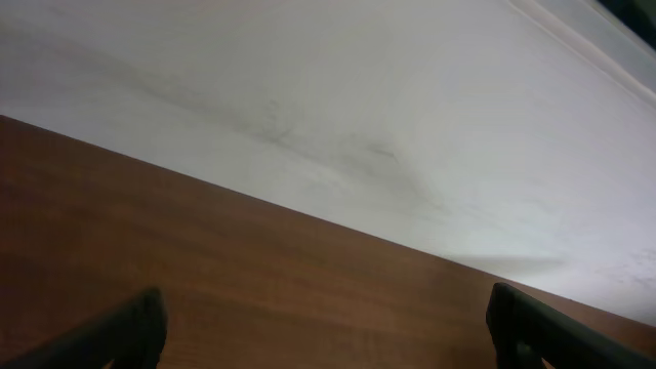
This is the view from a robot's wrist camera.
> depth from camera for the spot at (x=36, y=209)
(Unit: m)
approximately 0.342 m
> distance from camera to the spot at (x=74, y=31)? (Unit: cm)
approximately 29.7 cm
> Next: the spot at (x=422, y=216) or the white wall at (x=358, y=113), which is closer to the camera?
the white wall at (x=358, y=113)
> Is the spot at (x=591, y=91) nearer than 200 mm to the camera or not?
no
